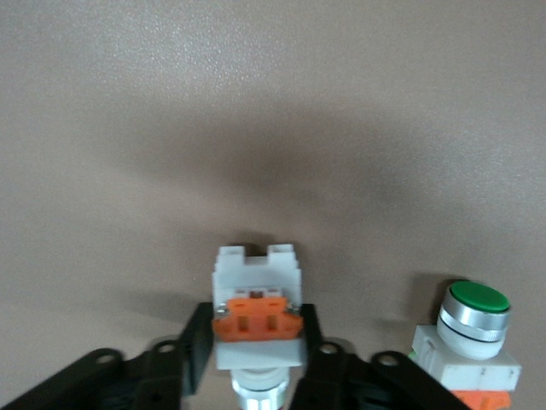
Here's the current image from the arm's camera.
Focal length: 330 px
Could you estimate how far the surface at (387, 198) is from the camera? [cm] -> 16cm.
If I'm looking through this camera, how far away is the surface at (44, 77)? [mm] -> 132mm.
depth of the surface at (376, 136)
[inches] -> 6in.
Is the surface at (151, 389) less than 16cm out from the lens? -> Yes.
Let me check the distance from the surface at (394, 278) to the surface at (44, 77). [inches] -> 7in.
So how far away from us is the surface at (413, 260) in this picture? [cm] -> 17cm.
